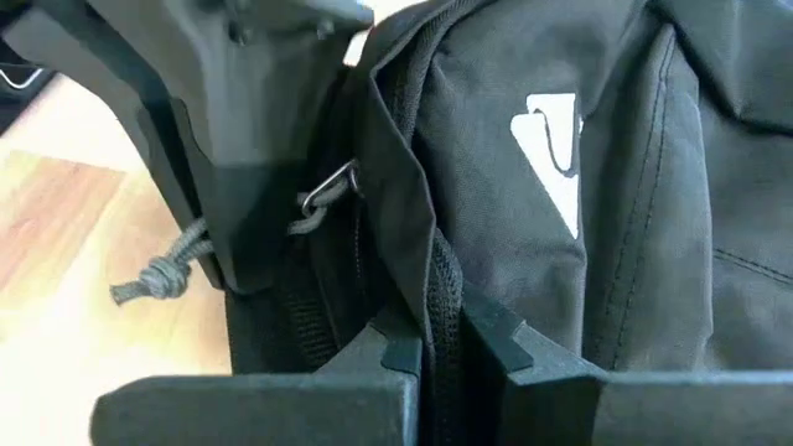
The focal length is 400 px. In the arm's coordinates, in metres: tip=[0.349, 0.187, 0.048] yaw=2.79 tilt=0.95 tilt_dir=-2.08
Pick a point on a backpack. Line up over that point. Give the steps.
Backpack: pixel (522, 290)
Spot straight below the gripper: (435, 292)
Offset right in the image ≈ 0.036 m
Offset up in the image ≈ 0.010 m
Image right, in the arm's axes = (cos(yaw), sin(yaw)) = (cos(2.79), sin(2.79)) = (-0.939, 0.344)
Image up, in the arm's axes = (-sin(yaw), cos(yaw)) = (-0.344, -0.939)
Move = offset right × image right + offset up × image up = 0.036 × (-0.939, 0.344) + 0.010 × (-0.344, -0.939) = (-0.037, 0.003) m
New position = tip + move = (0.349, 0.187) + (-0.037, 0.003) = (0.312, 0.190) m
Length of the move = √((-0.037)² + 0.003²) = 0.037 m
Lined up before moving (within 0.02 m)? 0.037 ≥ 0.02, so no
